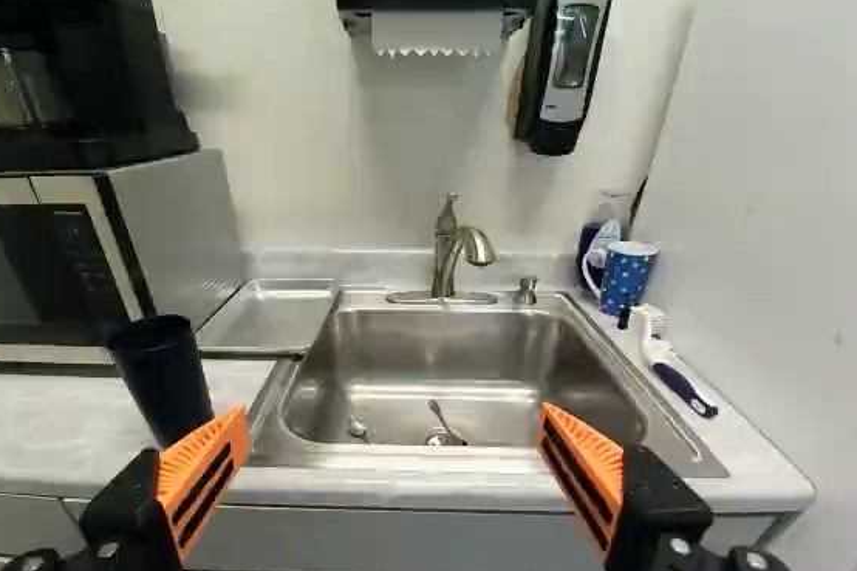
How long is the blue dotted mug, measured along its longest visible side?
1: 13.6 cm
2: 23.8 cm
3: 72.0 cm
4: 41.4 cm
1
How far away does the blue dotted mug sit from the point where this was shot?
1: 40.9 cm
2: 71.8 cm
2
depth from camera for the black cup
1: 92.8 cm
2: 60.9 cm
3: 39.9 cm
3
Please compute the straight-line distance between the black cup @ (x=153, y=350) and the blue dotted mug @ (x=631, y=260).
1: 132.9 cm
2: 30.4 cm
3: 49.7 cm
4: 81.3 cm
4
